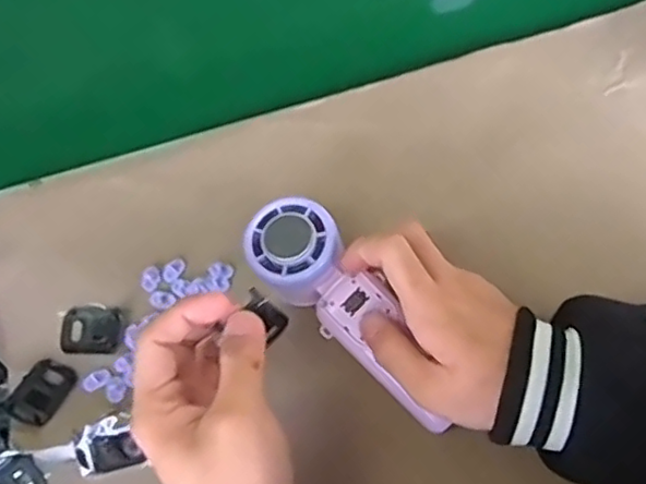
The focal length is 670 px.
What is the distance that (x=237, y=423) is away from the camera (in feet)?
1.016

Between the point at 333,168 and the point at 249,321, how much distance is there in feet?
0.542

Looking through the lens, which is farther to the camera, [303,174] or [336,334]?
[303,174]

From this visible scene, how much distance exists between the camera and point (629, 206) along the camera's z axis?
47.2 cm

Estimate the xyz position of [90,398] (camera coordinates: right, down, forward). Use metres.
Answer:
(-0.138, 0.094, 0.424)

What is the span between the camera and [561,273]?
479 mm

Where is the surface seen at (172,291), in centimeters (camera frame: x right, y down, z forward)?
(-9.5, 3.2, 44.8)

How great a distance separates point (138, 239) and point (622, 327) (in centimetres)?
31.1

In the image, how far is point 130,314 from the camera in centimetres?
44.5

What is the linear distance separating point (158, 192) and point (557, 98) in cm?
29.0

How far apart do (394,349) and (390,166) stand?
16.4 cm

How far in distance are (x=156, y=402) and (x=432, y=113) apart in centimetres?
28.3

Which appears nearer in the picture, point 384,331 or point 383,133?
point 384,331

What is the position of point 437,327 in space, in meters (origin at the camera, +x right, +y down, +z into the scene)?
(0.061, 0.045, 0.350)

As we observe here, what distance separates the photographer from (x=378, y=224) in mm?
479

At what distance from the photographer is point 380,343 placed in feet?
1.231

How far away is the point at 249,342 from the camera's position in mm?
341

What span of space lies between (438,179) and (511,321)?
16.0cm

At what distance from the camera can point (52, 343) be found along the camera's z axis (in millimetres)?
444

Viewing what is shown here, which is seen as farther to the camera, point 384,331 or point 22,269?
point 22,269

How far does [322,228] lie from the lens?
1.313ft
